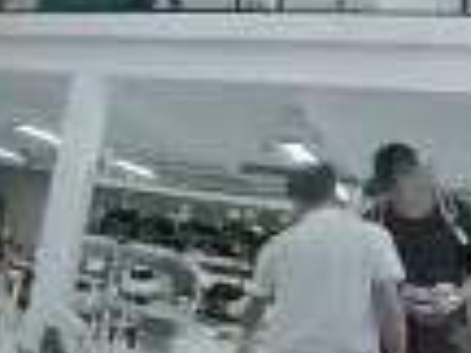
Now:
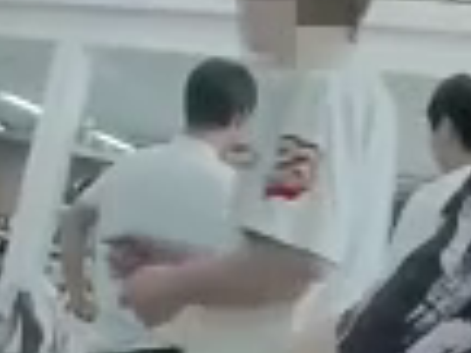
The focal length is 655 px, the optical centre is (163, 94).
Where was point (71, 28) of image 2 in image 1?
[87, 59]
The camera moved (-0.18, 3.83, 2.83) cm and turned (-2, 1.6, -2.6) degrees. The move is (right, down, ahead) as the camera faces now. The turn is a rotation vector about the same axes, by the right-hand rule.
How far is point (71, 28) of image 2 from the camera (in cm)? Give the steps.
Same point in image 1: (87, 59)
Lens distortion: small
Corrected for the turn = (87, 59) rotated by (2, -1.6, 2.6) degrees = (70, 32)
Parallax in y = 32 − 28 = 4 px, too small to triangulate
Estimated depth ≈ 481.0 cm
